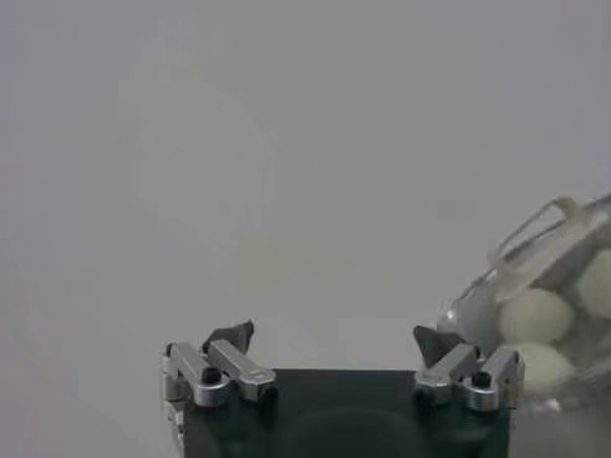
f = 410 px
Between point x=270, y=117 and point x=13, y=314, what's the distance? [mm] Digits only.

554

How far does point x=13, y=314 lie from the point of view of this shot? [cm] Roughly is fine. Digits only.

71

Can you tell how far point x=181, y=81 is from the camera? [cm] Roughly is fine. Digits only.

70

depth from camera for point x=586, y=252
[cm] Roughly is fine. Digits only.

40

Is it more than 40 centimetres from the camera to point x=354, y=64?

Yes

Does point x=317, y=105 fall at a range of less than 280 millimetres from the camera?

No

